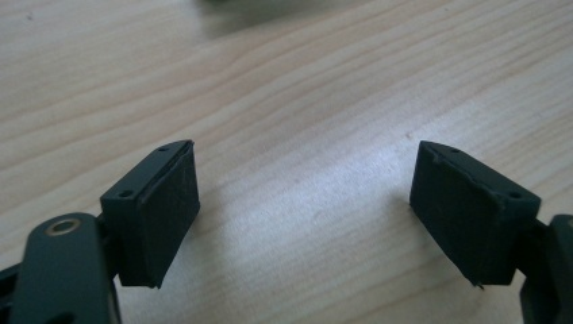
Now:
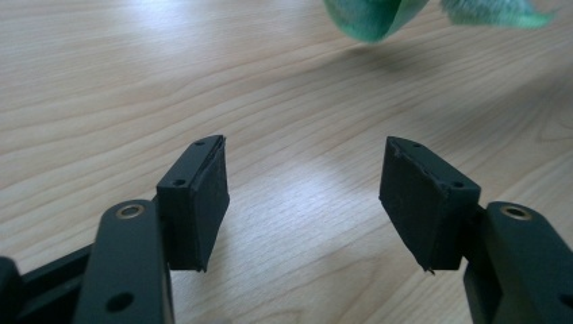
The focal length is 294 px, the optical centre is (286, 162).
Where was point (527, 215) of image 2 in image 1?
on the gripper
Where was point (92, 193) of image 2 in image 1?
hidden
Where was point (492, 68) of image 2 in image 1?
out of view
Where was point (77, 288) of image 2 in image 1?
on the gripper
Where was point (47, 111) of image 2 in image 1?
[99, 97]
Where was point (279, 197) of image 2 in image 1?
[353, 192]
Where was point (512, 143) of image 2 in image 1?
out of view
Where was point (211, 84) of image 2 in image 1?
[267, 54]
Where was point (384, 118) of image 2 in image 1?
[487, 84]
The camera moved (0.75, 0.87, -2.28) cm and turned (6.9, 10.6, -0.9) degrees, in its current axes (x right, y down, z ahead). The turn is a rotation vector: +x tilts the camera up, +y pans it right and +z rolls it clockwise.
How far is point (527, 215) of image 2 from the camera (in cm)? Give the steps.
Same point in image 1: it moves with the camera, so can't triangulate
Depth by eye ≈ 6.8 cm
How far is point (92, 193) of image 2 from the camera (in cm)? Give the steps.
Same point in image 1: hidden, so can't triangulate
Depth by eye ≈ 11.9 cm
